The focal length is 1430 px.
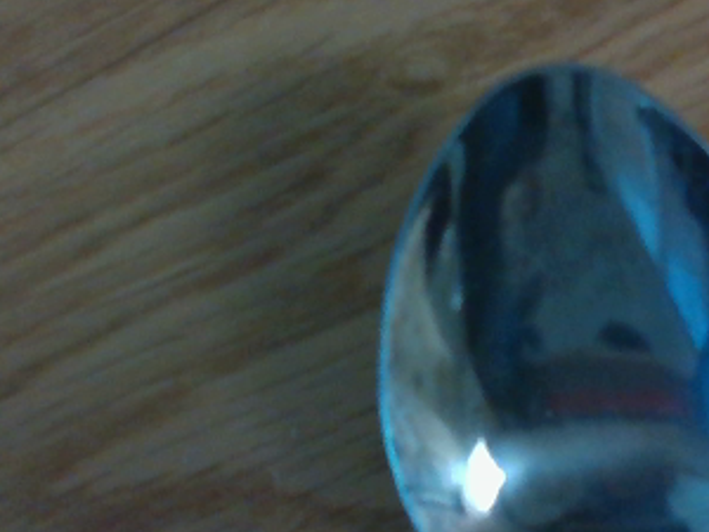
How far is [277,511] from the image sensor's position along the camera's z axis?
15.5 centimetres

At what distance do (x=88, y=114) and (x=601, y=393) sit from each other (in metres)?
0.067

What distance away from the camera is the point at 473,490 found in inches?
5.49

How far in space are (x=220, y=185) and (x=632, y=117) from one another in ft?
0.158

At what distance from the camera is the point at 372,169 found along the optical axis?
0.161 meters

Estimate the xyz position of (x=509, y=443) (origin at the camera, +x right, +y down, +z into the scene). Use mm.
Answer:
(15, 17, 139)

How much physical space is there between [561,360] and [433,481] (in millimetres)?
17

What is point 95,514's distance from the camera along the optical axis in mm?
156

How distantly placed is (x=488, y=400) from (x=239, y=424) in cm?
3.2

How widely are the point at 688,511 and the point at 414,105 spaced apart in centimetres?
5.4

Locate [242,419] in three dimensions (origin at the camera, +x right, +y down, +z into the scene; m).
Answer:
(-0.012, 0.017, 0.157)

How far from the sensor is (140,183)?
0.162m

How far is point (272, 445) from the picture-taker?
157 millimetres

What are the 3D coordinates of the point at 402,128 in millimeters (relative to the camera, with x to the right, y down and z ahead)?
(5, -15, 162)

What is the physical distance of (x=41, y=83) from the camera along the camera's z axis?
0.164 m

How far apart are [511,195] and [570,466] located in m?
0.027

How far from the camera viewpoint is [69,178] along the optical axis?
16.2 centimetres

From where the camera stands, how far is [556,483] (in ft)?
0.453
